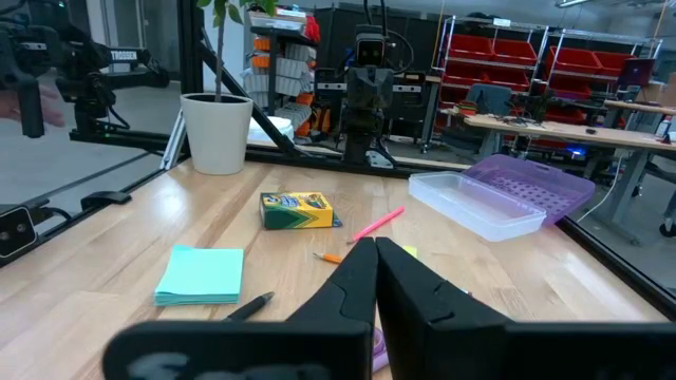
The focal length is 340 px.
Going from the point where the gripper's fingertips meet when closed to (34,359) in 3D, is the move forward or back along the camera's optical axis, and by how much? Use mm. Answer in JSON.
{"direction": "forward", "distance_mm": 146}

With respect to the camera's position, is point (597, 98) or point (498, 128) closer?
point (498, 128)

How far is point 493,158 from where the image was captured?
2.543 feet

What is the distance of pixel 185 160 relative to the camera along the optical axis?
2.354 ft

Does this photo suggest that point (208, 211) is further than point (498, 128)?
No

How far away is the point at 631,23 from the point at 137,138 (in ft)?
17.710

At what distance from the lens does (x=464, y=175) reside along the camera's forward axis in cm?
69.8

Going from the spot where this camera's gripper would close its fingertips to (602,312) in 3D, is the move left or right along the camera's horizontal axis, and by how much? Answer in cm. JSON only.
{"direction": "right", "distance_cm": 28.5}

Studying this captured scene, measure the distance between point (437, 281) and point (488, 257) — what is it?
1.458ft

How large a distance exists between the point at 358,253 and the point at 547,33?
5001 millimetres

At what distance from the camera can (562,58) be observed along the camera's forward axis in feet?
12.728

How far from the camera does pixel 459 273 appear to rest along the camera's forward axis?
425 millimetres

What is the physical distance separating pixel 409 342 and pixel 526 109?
3370 mm

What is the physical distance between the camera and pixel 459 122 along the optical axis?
9.126ft

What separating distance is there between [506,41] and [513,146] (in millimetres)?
1360

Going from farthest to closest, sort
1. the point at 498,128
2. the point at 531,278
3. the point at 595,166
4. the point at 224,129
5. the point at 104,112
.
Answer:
the point at 595,166 > the point at 498,128 > the point at 104,112 > the point at 224,129 > the point at 531,278

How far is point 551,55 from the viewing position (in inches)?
156.12

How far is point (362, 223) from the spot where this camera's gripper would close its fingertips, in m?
0.424

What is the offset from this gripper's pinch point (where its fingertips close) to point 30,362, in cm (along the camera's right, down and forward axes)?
(-24.1, 10.8, 14.4)

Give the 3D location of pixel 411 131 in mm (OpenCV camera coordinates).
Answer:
(982, -833, 4700)

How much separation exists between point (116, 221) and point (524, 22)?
4939 mm

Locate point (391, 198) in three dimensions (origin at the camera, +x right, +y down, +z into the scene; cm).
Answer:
(9.6, 1.3, 63.8)

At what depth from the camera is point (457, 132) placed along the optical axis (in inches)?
115.50

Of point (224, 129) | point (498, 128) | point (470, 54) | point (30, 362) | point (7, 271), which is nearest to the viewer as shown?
point (30, 362)

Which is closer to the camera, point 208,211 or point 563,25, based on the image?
point 208,211

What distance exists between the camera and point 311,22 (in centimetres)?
290.8

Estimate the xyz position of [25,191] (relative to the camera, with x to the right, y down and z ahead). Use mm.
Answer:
(-2053, -4, 2217)
